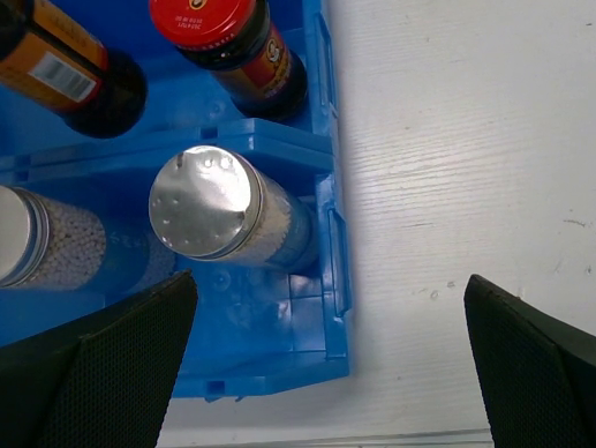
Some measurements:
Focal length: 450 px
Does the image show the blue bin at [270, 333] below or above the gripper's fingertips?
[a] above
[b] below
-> b
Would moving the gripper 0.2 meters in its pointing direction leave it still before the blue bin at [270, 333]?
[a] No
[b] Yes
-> a
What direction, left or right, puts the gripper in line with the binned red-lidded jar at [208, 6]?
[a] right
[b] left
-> b
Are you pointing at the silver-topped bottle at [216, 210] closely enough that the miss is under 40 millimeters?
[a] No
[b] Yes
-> a
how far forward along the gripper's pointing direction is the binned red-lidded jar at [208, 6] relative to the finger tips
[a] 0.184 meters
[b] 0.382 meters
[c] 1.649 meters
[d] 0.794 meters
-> a
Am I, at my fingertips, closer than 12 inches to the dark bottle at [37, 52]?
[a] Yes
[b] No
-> a
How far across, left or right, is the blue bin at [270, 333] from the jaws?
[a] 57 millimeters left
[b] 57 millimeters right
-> a
